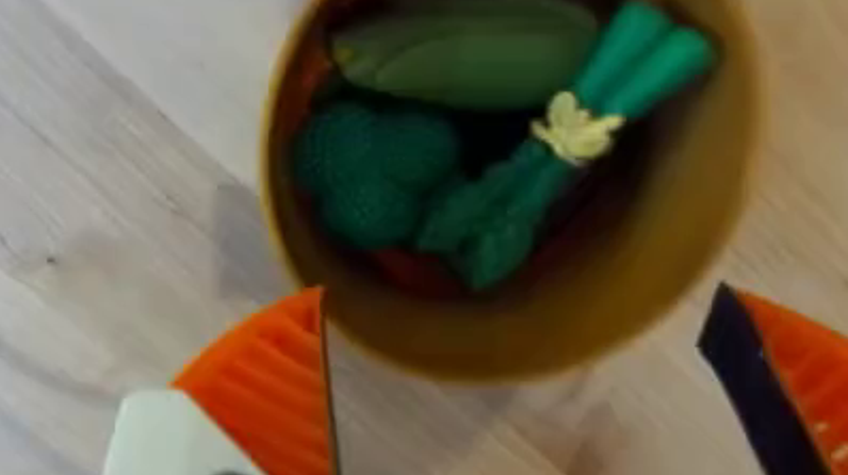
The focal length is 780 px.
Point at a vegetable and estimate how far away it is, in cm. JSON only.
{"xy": [550, 130], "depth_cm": 25.5}
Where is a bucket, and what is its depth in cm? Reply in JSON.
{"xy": [510, 152], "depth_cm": 27.5}
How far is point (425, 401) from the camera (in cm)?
33.6
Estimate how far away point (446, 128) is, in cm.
26.7
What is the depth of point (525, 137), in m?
0.27
